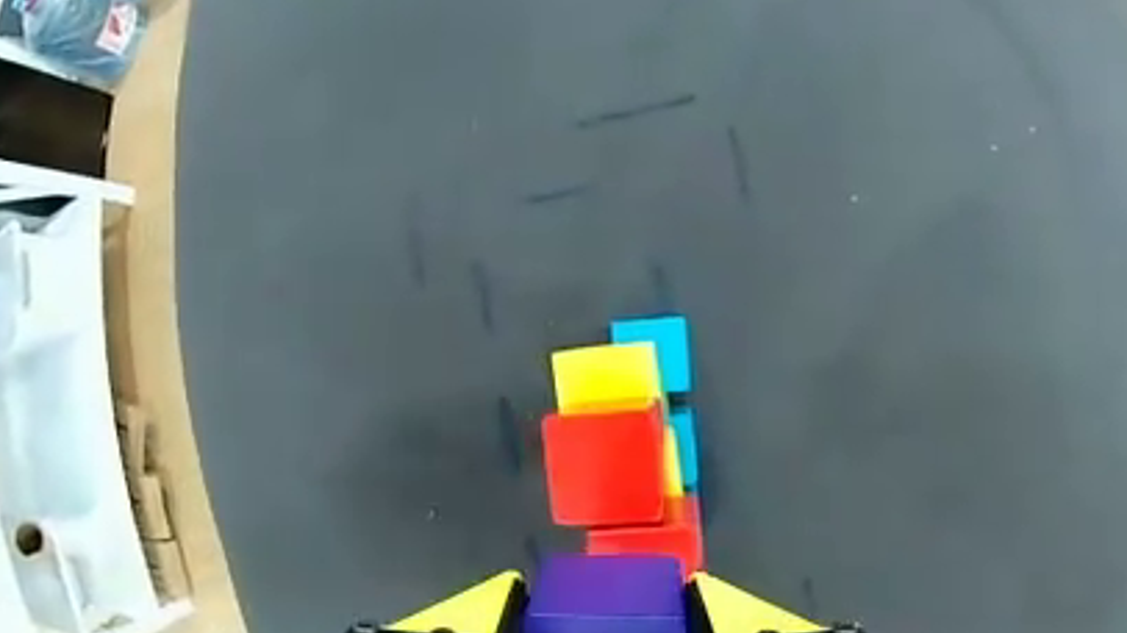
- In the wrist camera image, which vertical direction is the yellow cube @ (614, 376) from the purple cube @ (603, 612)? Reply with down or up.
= up
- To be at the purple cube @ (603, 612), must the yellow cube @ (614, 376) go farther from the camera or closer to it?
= closer
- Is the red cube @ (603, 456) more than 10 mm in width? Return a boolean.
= True
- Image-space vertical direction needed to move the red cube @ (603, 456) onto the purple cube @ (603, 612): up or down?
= down
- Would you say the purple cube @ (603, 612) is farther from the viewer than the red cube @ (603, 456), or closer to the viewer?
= closer
